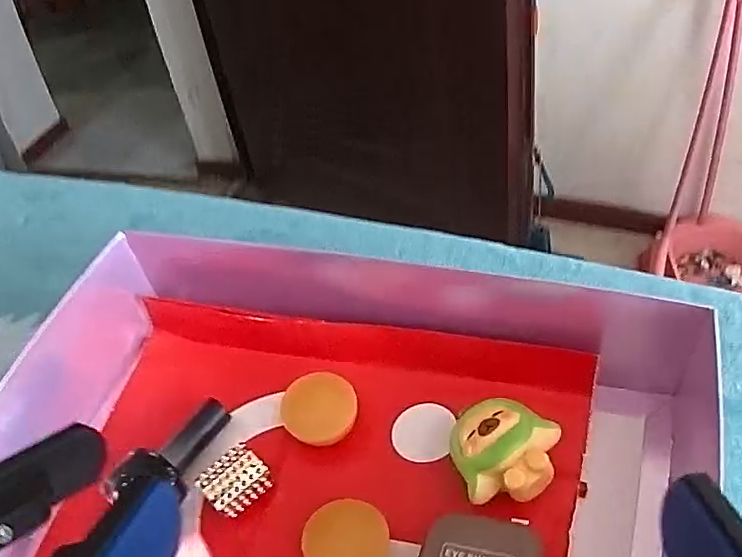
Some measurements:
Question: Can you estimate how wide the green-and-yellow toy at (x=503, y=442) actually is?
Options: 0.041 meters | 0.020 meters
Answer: 0.041 meters

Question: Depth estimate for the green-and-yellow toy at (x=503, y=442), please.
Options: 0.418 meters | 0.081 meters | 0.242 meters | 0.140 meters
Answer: 0.242 meters

